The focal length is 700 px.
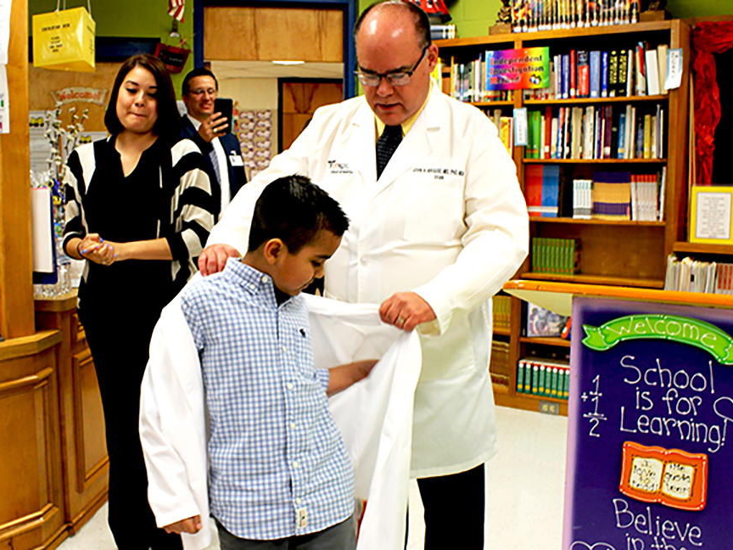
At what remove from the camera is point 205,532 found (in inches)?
52.8

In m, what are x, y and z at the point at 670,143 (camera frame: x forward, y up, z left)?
(3.77, 0.71, -1.63)

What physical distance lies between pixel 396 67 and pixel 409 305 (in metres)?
0.54

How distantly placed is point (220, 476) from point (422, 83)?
980 mm

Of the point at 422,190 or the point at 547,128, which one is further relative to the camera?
the point at 547,128

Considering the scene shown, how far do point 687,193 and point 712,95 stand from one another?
20.9 inches

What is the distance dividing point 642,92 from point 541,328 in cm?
145

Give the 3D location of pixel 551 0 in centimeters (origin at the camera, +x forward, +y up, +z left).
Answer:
(398, 155, -105)

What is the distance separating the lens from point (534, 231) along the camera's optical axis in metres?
4.46

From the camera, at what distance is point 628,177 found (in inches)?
157

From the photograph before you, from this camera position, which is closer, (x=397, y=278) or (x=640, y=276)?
(x=397, y=278)

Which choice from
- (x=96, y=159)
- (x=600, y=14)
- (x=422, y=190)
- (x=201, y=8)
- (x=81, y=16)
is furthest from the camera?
(x=201, y=8)

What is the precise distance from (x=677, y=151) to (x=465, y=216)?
2.55 metres

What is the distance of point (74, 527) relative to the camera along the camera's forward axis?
256 centimetres

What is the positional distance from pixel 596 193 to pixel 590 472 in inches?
103

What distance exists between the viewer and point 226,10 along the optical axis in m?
4.59

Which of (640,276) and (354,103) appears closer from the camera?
(354,103)

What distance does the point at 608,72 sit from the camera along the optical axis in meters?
3.92

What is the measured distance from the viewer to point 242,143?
705 centimetres

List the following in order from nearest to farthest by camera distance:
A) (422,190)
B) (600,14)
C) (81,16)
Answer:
1. (422,190)
2. (81,16)
3. (600,14)

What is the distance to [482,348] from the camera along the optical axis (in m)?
1.77

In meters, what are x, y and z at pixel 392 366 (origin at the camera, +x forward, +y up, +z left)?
(1.48, -0.19, -0.05)

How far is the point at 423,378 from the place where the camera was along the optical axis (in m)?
1.71
